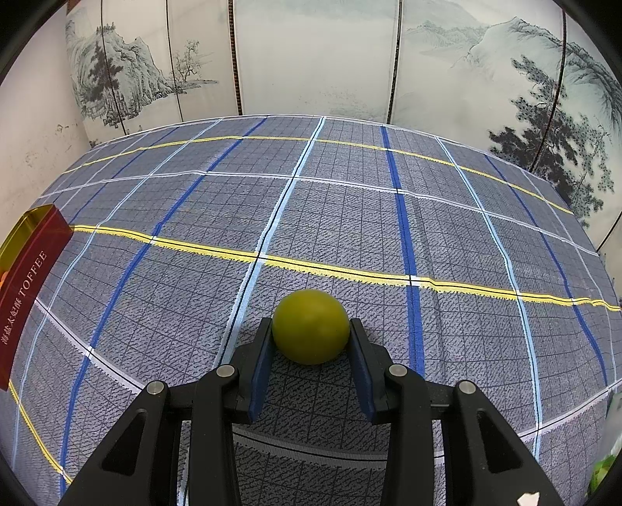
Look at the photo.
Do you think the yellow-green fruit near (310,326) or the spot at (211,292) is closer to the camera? the yellow-green fruit near (310,326)
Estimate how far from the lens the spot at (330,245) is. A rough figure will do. 17 centimetres
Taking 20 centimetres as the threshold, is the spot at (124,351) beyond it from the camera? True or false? false
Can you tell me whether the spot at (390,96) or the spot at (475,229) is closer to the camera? the spot at (475,229)
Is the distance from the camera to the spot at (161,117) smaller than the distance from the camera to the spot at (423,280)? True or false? false
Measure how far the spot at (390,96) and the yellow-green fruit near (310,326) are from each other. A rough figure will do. 74 centimetres
